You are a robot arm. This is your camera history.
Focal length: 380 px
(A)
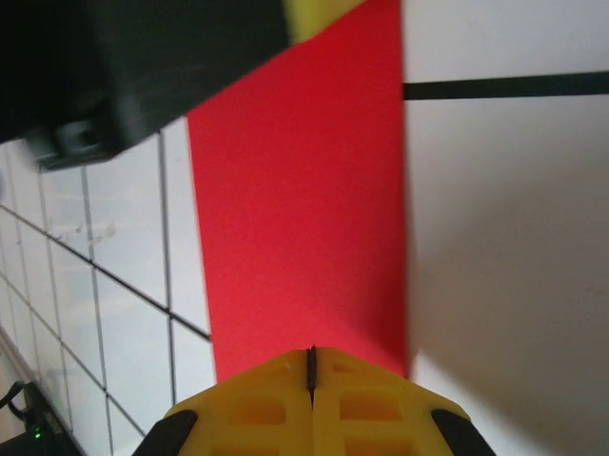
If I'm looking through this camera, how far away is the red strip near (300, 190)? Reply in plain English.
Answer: Approximately 0.117 metres.
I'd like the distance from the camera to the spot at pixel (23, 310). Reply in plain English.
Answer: I'd estimate 0.430 metres.
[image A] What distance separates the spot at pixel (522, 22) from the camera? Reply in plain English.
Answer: It's 0.072 metres away.
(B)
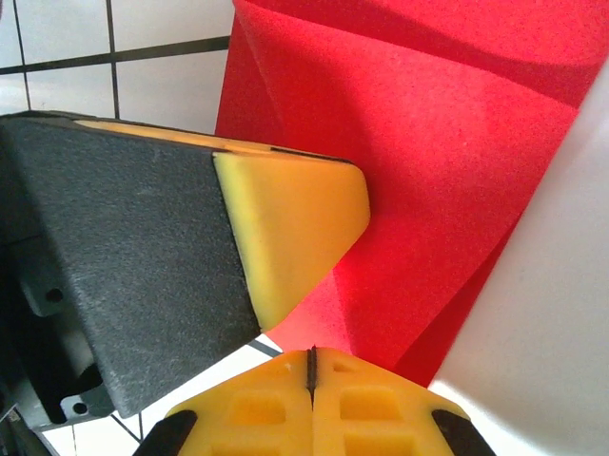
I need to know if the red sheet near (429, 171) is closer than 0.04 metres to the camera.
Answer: no
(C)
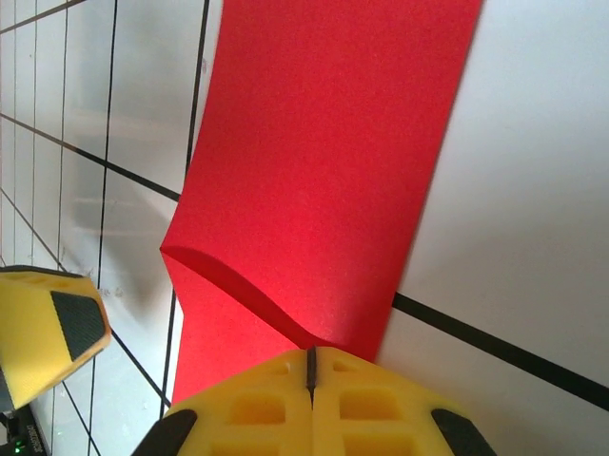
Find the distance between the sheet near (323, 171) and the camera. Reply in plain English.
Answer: Looks like 0.107 metres.
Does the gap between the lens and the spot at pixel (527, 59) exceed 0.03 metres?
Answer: yes
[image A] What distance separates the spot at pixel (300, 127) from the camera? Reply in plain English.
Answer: Somewhere near 0.113 metres.
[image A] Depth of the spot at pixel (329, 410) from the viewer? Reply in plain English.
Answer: 0.064 metres or so.
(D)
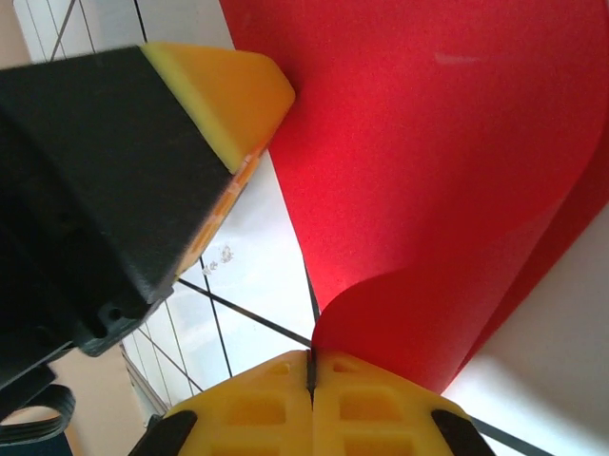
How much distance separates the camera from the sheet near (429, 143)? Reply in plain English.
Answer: Approximately 0.085 metres.
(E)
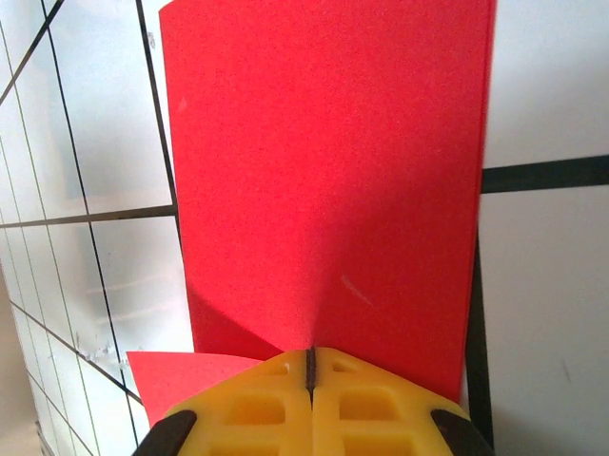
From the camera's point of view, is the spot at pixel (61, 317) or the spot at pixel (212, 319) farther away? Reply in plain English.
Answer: The spot at pixel (61, 317) sits farther back.
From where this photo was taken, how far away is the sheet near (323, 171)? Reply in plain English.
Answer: I'd estimate 0.081 metres.
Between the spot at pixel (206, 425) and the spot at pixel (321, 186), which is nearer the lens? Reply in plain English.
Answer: The spot at pixel (206, 425), I think.
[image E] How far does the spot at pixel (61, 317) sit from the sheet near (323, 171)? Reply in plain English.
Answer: Straight line: 0.306 metres.
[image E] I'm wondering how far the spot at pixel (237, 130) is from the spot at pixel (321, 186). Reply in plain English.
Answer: That's roughly 0.031 metres.
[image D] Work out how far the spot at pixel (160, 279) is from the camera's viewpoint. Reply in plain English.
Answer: 0.086 metres, roughly.
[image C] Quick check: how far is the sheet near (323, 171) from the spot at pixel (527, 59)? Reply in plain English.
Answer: 0.054 metres
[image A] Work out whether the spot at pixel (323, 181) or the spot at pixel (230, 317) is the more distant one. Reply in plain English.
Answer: The spot at pixel (230, 317) is farther.
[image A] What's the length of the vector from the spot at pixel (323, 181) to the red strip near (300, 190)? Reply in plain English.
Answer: The distance is about 0.010 metres.
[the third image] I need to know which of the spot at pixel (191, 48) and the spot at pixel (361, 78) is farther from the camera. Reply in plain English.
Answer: The spot at pixel (191, 48) is the farther one.
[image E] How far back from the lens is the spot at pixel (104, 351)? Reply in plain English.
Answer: Its depth is about 0.229 metres.
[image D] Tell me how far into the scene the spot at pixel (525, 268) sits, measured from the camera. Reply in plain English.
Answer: Roughly 0.076 metres.
